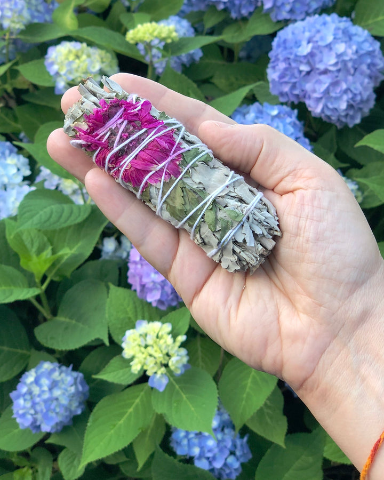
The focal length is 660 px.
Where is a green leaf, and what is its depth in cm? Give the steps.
Pixel: (117, 422)
Edges: (81, 463), (149, 386)
Apparent span = √((149 - 81)² + (463 - 386)²) = 103 px
Actual span ≈ 8.8 cm
Distance = focal length · actual span / apparent span = 660 · 8.8 / 103 = 56.4 cm
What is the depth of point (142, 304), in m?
0.616
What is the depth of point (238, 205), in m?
0.535
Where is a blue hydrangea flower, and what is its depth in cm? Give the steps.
Pixel: (273, 120)
Edges: (238, 107), (309, 140)
Apparent span = √((309 - 238)² + (140 - 107)²) = 78 px
Actual span ≈ 7.7 cm
Distance = focal length · actual span / apparent span = 660 · 7.7 / 78 = 65.2 cm
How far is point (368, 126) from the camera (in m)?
0.731
